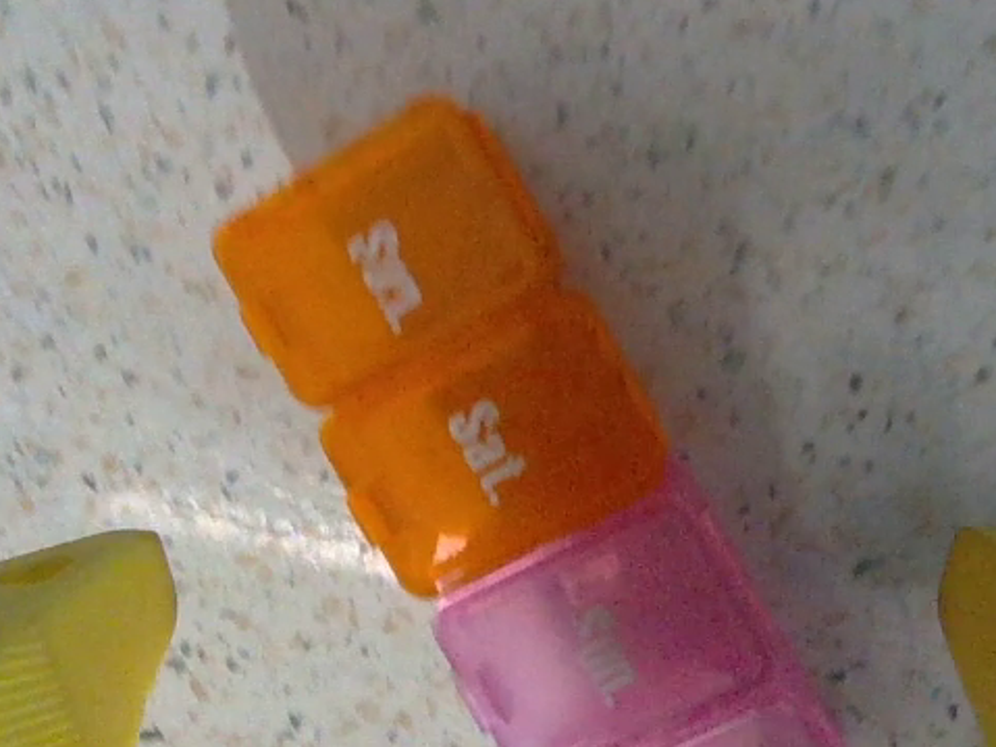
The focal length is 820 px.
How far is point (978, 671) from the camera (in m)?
0.09
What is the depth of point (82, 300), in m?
0.14
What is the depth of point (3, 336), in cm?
13.8
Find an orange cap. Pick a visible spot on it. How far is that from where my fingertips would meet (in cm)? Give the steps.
Where the fingertips would meet: pixel (553, 571), depth ≈ 9.3 cm
Orange cap: pixel (504, 442), depth ≈ 10.5 cm
Forward = object depth - fingertip depth = 10.5 - 9.3 = 1.2 cm
Right of the fingertips ≈ -0.6 cm
Down from the fingertips ≈ -1.2 cm
Total distance = √(forward² + right² + down²) = √(1.2² + (-0.6)² + (-1.2)²) = 1.8 cm
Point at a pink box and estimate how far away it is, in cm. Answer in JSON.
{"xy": [624, 644], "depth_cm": 10.6}
